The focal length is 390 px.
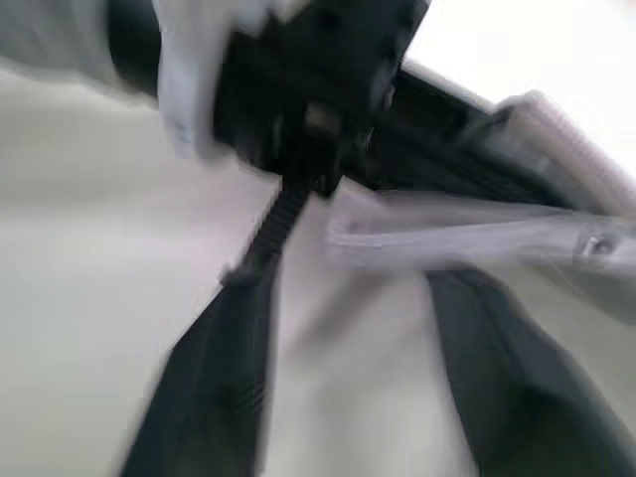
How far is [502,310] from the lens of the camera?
0.231ft

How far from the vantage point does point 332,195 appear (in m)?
0.108

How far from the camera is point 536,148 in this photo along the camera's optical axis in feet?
0.329

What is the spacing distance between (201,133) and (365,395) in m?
0.088

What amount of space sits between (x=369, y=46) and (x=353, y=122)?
20 mm

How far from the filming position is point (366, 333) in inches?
5.02

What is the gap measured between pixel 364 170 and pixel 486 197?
0.032 meters

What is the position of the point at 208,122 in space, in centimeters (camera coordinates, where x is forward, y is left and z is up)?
(10.2, 2.7, 3.0)

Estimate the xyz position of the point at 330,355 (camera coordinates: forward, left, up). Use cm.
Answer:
(12.1, -0.5, -3.6)

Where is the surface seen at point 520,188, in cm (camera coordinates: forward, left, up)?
(9.8, -5.2, 1.2)

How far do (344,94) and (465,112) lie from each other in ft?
0.110

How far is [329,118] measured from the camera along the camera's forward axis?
9.6 centimetres

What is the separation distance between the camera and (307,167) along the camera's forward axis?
0.106 meters

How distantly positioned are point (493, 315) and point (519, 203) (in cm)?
4.1

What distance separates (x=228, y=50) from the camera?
0.091 meters

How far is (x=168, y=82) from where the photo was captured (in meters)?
0.092

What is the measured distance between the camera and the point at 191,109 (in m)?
0.096

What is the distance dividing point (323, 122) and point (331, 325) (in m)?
0.064
